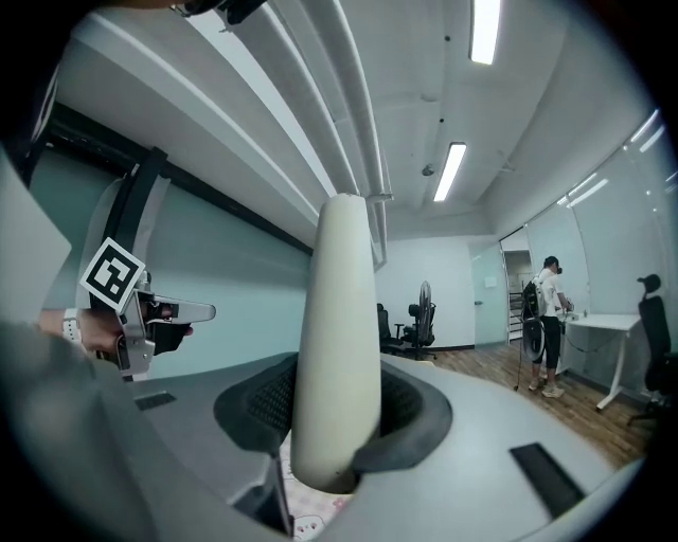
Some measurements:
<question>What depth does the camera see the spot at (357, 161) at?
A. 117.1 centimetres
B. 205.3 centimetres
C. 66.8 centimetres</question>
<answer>B</answer>
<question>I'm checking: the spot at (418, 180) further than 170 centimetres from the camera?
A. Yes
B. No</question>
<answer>A</answer>
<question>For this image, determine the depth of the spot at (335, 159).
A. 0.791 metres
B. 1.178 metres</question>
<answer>A</answer>
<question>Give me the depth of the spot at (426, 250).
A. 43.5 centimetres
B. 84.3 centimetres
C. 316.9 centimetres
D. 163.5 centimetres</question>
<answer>C</answer>
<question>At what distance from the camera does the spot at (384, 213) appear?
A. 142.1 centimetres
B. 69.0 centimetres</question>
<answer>A</answer>
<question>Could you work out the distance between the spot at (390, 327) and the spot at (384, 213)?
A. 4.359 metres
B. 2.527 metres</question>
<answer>B</answer>
